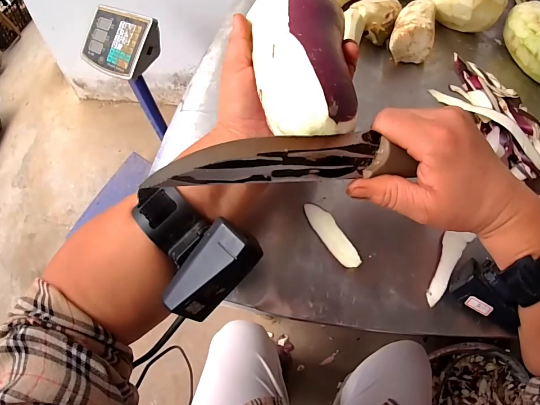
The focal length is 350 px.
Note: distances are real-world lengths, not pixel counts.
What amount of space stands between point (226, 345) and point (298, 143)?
1.613ft

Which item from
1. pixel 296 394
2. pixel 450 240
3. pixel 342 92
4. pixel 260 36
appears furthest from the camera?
pixel 296 394

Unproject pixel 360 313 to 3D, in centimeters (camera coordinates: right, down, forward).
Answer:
(7.2, 9.0, 26.1)

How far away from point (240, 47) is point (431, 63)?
10.91 inches

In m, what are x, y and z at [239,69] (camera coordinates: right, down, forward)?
(-0.023, -0.094, 0.233)

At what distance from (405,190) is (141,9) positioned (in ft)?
3.568

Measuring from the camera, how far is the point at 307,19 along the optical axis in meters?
0.207

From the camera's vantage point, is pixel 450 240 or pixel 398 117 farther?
pixel 450 240

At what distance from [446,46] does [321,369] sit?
35.62 inches

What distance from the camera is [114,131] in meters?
1.414

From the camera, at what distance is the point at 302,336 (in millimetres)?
985

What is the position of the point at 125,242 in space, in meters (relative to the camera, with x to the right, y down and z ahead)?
(-0.096, 0.027, 0.214)

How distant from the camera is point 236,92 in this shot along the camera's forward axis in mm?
231

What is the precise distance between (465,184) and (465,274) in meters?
0.103

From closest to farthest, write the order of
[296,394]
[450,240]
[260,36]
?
[260,36], [450,240], [296,394]

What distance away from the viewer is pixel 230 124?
23.5 centimetres

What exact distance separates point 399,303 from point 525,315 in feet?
0.349

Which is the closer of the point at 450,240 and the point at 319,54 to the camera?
the point at 319,54

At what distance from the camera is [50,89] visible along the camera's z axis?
150.8 cm

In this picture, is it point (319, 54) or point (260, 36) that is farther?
point (260, 36)

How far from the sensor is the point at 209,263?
0.204 meters

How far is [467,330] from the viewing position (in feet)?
0.818

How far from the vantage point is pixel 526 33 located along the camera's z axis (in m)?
0.331
